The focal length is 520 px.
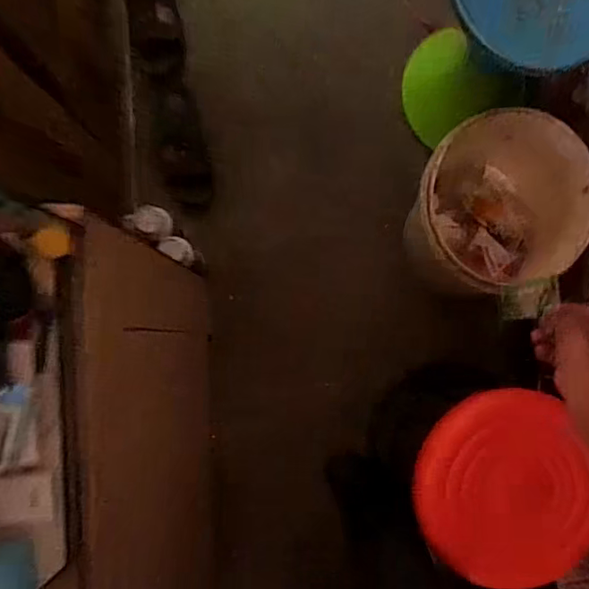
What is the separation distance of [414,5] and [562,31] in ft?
1.522

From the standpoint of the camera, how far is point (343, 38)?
1.268m

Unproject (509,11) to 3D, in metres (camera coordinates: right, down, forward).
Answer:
(0.338, -0.426, 0.845)

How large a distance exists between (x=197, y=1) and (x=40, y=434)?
103.3 cm

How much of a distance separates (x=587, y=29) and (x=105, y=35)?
93.4 centimetres

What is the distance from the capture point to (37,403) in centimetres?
53.3

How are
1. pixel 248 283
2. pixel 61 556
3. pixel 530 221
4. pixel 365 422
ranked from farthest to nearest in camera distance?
pixel 248 283, pixel 365 422, pixel 530 221, pixel 61 556

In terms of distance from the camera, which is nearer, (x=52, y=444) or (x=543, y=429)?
(x=52, y=444)

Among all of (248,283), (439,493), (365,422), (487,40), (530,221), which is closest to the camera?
(439,493)

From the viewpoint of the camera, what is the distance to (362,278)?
4.247ft

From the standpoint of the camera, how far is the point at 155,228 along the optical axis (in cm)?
108.4

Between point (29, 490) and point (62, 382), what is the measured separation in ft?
0.356

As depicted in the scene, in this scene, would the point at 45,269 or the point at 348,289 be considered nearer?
the point at 45,269

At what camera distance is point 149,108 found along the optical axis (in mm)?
1264

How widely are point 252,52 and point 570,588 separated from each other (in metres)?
1.335

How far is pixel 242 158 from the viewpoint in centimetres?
129.3

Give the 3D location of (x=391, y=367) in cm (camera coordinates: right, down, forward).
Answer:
(24.2, 18.5, 123.8)

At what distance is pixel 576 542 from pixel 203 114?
1.143 m

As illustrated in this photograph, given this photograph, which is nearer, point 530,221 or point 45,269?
point 45,269

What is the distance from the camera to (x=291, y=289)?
52.98 inches

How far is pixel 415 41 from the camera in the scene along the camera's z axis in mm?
1238

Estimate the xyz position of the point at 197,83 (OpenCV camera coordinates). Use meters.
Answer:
(-0.201, -0.446, 1.268)

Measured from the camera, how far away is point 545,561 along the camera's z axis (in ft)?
2.338
